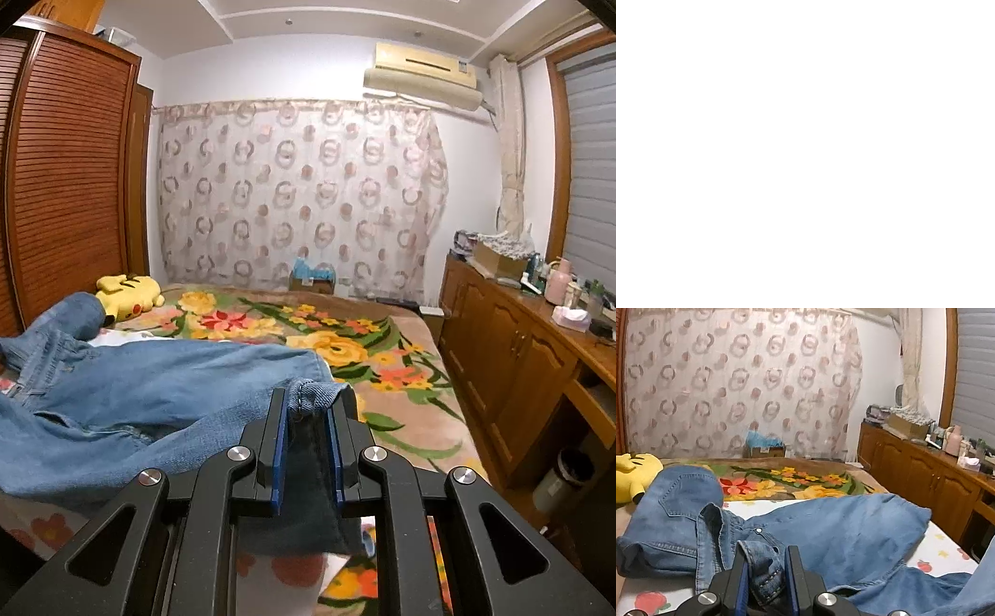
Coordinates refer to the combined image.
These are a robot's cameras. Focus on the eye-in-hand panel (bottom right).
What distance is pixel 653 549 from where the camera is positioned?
235 mm

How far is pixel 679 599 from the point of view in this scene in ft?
0.780

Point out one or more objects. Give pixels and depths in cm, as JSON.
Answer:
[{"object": "yellow plush toy", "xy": [632, 475], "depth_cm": 76.6}]

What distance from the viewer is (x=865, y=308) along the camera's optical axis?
1.923 meters

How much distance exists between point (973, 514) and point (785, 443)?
163.1 centimetres

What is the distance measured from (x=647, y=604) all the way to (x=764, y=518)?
0.825ft

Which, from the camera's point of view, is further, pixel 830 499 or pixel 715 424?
pixel 715 424

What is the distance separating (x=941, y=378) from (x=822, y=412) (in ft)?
3.803

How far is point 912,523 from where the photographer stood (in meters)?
0.477

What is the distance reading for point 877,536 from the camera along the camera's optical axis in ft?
1.283

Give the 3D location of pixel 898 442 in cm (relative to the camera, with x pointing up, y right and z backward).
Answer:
(17.3, 74.7, -184.5)

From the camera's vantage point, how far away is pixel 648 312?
1425mm

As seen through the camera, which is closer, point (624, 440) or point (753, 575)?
point (753, 575)

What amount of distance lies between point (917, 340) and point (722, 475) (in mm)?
2077

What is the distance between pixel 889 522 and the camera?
44.6 cm

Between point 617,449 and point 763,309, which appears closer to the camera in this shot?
point 617,449

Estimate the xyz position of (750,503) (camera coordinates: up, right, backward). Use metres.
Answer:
(-0.088, -0.117, -0.497)

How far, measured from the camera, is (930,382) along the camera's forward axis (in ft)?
6.276
